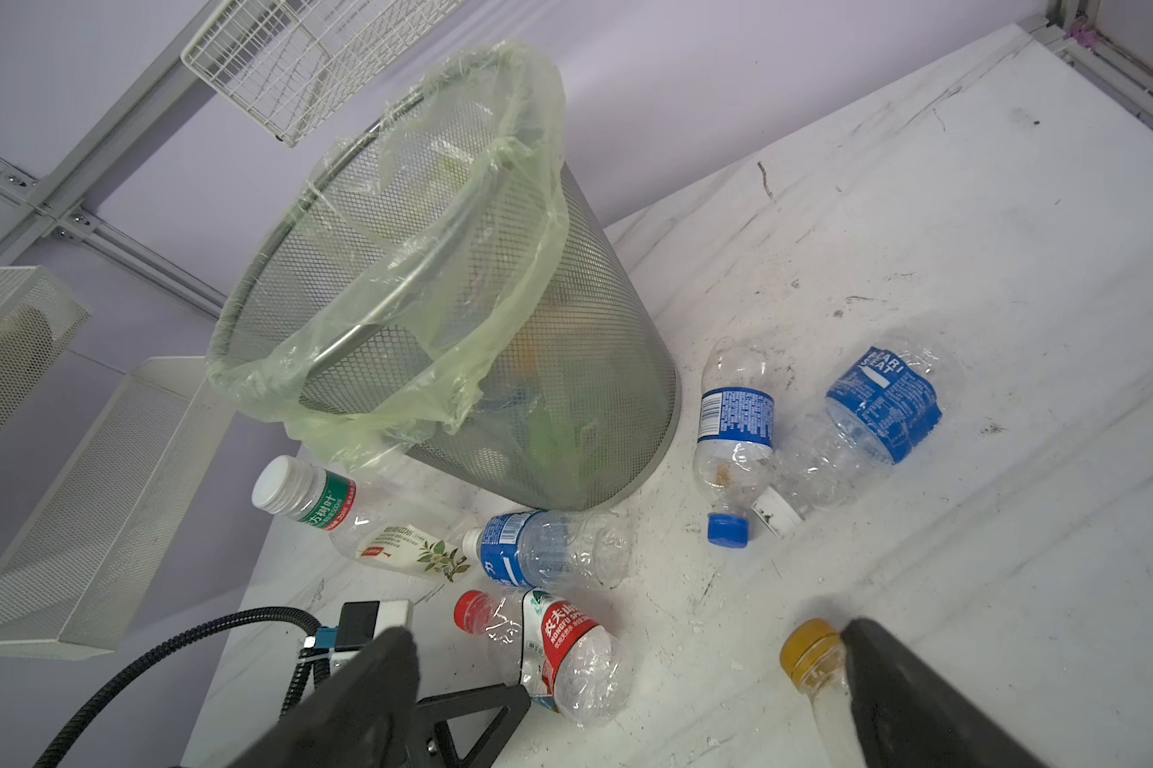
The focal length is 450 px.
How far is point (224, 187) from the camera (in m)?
0.61
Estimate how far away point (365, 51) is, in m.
0.48
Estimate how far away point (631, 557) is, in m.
0.40
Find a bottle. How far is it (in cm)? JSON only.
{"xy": [554, 652], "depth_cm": 32.6}
